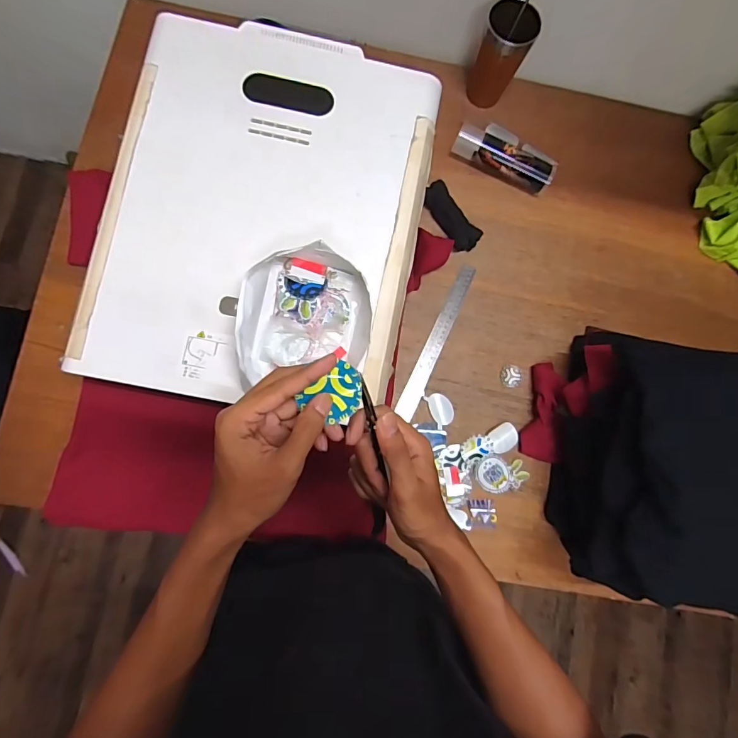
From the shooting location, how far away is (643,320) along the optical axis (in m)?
0.757

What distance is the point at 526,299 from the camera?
753mm

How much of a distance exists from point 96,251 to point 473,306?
0.568 meters

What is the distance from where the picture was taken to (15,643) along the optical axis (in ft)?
4.320

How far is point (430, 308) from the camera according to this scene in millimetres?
754

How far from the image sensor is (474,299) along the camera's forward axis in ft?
2.458

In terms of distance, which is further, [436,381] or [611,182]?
[611,182]

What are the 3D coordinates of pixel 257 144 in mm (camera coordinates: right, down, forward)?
(-151, -302, 579)

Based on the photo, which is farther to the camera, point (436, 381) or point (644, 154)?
point (644, 154)

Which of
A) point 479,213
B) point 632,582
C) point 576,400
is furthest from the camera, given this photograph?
point 479,213

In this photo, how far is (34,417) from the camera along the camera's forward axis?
0.686 metres

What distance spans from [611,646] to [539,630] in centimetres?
25.2

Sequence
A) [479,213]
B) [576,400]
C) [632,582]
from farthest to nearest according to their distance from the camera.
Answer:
[479,213]
[576,400]
[632,582]

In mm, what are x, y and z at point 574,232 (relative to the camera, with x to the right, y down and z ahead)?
(381, -253, 802)

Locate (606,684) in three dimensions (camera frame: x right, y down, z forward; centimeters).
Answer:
(80.5, 107.1, 148.1)

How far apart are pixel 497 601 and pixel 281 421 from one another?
0.243 meters

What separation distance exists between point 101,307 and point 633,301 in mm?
845

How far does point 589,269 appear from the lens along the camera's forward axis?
793 millimetres

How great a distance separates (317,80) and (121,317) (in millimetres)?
414

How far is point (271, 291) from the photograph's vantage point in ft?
1.793

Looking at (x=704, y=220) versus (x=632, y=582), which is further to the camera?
(x=704, y=220)

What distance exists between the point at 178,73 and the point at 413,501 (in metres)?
0.628

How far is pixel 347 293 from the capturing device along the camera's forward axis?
56.3 centimetres
